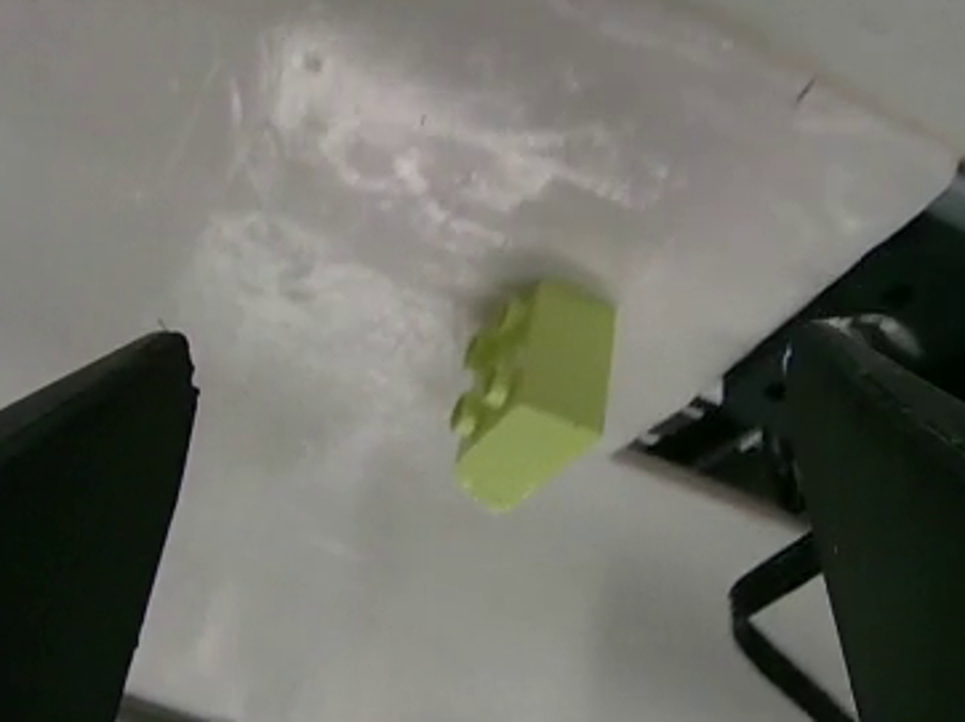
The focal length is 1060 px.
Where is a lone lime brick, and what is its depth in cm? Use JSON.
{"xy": [539, 392], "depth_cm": 22.0}
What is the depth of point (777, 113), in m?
0.20
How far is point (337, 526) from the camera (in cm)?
33.3
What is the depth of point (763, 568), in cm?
32.1
